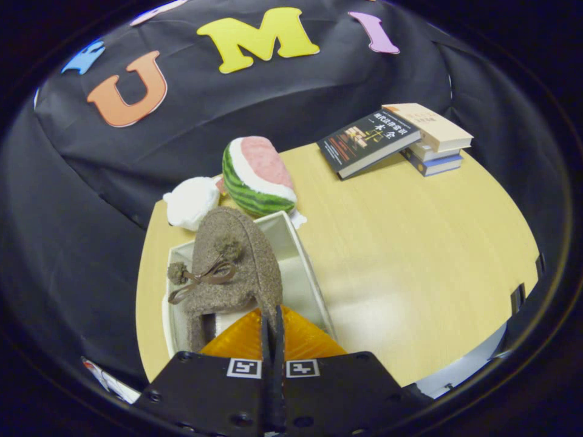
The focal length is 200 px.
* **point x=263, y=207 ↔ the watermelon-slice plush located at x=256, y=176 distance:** 7.3 centimeters.
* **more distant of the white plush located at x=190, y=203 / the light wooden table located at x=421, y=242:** The white plush.
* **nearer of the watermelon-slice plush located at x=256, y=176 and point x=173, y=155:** The watermelon-slice plush located at x=256, y=176.
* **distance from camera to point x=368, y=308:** 28.0 centimeters.
